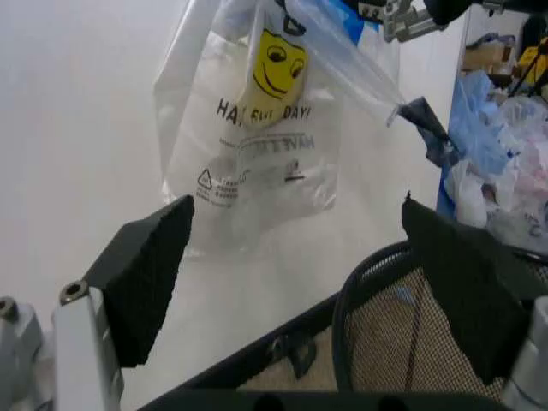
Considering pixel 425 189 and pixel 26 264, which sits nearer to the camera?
pixel 26 264

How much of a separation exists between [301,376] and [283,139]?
12.10 inches

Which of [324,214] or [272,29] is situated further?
[324,214]

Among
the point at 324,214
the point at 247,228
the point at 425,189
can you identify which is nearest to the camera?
the point at 247,228

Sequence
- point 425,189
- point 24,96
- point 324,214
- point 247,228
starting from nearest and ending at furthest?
point 24,96 < point 247,228 < point 324,214 < point 425,189

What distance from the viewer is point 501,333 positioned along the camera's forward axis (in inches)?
2.96

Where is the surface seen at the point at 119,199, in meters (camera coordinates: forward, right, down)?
(0.315, -0.174, -0.007)

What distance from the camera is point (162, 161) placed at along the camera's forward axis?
0.330 metres

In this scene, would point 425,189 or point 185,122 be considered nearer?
point 185,122

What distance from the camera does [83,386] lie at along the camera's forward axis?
5.4cm

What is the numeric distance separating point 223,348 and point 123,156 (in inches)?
10.33

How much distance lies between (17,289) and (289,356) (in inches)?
14.92

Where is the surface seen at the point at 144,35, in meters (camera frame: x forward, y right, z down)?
(0.294, -0.137, -0.137)

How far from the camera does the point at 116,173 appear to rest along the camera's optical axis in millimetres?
307

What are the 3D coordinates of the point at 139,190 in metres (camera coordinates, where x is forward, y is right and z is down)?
(0.325, -0.155, -0.015)

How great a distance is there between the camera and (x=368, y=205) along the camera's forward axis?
0.563 m

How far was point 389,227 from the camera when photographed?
24.47 inches

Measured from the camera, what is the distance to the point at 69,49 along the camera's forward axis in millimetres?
264

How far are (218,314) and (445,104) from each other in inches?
24.18

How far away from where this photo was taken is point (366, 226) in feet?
1.884

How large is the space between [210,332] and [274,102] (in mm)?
269

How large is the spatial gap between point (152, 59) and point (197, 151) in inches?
3.46

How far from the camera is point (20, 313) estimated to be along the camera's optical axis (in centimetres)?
7.1
